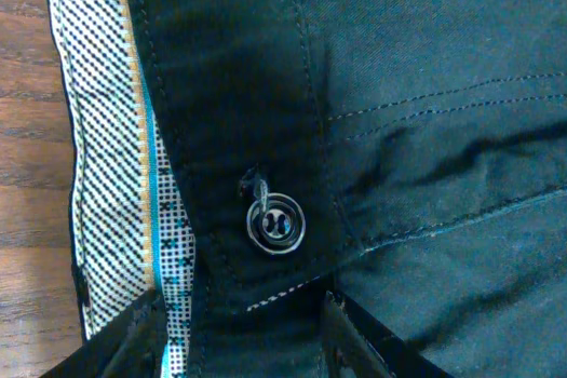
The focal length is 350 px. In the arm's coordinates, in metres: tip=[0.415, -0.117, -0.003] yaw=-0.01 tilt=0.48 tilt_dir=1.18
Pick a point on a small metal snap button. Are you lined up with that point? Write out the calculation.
Small metal snap button: at (277, 226)
Spot straight below the gripper: (241, 307)
Offset right in the picture ≈ 0.008 m
Offset up in the picture ≈ 0.023 m
Picture right, in the arm's axes = (cos(yaw), sin(yaw)) = (cos(-0.01), sin(-0.01)) = (1.000, -0.010)
Picture up, in the arm's axes = (-sin(yaw), cos(yaw)) = (0.010, 1.000)
Move = offset right × picture right + offset up × picture up = 0.008 × (1.000, -0.010) + 0.023 × (0.010, 1.000) = (0.008, 0.023) m
Goal = tip + move = (0.415, -0.117) + (0.008, 0.023) = (0.423, -0.094) m
Length of the move = √(0.008² + 0.023²) = 0.024 m
Lined up (within 0.02 m)? 0.024 ≥ 0.02, so no
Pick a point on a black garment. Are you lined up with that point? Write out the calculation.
Black garment: at (399, 96)
Spot straight below the gripper: (241, 307)
Offset right in the picture ≈ 0.047 m
Offset up in the picture ≈ 0.060 m
Picture right, in the arm's axes = (cos(yaw), sin(yaw)) = (cos(-0.01), sin(-0.01)) = (1.000, -0.010)
Picture up, in the arm's axes = (-sin(yaw), cos(yaw)) = (0.010, 1.000)
Move = offset right × picture right + offset up × picture up = 0.047 × (1.000, -0.010) + 0.060 × (0.010, 1.000) = (0.048, 0.060) m
Goal = tip + move = (0.415, -0.117) + (0.048, 0.060) = (0.463, -0.057) m
Length of the move = √(0.048² + 0.060²) = 0.077 m
Lined up (within 0.02 m)? 0.077 ≥ 0.02, so no
